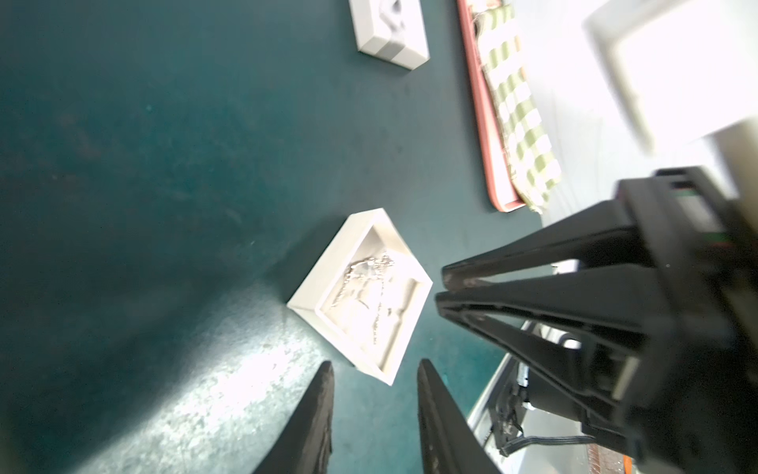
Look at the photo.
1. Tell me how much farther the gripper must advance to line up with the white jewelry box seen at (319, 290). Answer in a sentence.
Moving straight along its axis, the tool tip reaches the level of the white jewelry box seen at (319, 290) after 2.1 inches.
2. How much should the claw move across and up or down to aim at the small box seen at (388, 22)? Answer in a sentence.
Pointing the fingers straight at the small box seen at (388, 22) calls for a shift of 0.4 inches right and 5.1 inches up.
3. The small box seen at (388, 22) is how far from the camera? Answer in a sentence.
The small box seen at (388, 22) lies at roughly 8.1 inches from the camera.
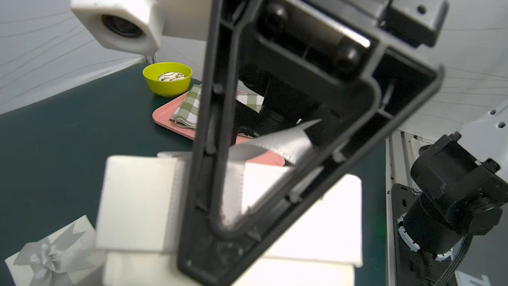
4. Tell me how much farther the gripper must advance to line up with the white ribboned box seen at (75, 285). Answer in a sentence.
Moving straight along its axis, the tool tip reaches the level of the white ribboned box seen at (75, 285) after 3.3 inches.
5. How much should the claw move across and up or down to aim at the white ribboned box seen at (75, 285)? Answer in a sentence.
Pointing the fingers straight at the white ribboned box seen at (75, 285) calls for a shift of 7.0 inches left and 5.1 inches down.
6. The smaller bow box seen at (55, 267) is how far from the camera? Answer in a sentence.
The smaller bow box seen at (55, 267) lies at roughly 9.2 inches from the camera.
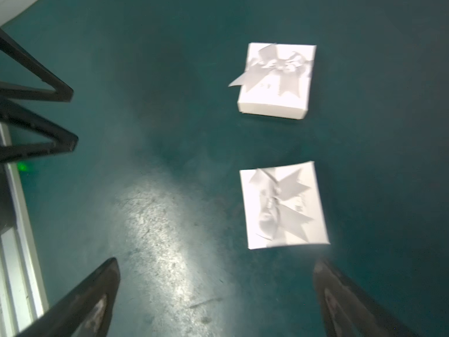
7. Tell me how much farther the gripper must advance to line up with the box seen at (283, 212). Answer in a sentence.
Moving straight along its axis, the tool tip reaches the level of the box seen at (283, 212) after 3.8 inches.
